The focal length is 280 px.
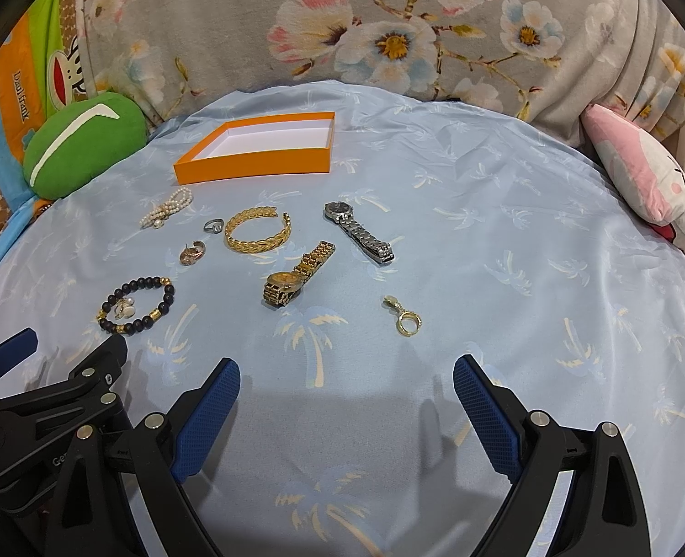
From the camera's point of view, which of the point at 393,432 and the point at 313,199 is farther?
the point at 313,199

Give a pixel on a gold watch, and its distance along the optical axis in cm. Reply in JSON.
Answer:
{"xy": [296, 275], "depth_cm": 18.4}

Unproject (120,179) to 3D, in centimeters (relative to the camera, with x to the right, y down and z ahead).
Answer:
(-39.2, -17.8, 36.3)

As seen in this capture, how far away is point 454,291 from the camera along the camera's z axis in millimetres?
181

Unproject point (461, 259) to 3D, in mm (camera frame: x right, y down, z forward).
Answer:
(91, -15, 204)

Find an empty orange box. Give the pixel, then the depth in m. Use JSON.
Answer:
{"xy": [255, 165], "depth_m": 0.308}

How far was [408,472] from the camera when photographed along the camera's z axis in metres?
0.103

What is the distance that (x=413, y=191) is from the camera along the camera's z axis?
28.5 cm

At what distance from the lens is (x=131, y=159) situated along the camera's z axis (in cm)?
41.9

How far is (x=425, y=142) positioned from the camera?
0.397 m

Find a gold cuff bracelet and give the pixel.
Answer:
(257, 238)

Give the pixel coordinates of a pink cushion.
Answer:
(648,183)

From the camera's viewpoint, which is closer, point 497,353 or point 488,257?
point 497,353

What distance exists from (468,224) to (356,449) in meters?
0.210

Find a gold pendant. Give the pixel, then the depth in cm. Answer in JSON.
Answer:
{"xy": [404, 317], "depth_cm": 16.7}

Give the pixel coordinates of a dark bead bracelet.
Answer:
(138, 304)

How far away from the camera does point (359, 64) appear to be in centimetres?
47.4

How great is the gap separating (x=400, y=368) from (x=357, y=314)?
0.042m

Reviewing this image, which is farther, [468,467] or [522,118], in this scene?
[522,118]

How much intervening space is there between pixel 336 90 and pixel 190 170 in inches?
12.81

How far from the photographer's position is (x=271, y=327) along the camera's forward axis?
162 mm

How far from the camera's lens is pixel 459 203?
26.7 cm
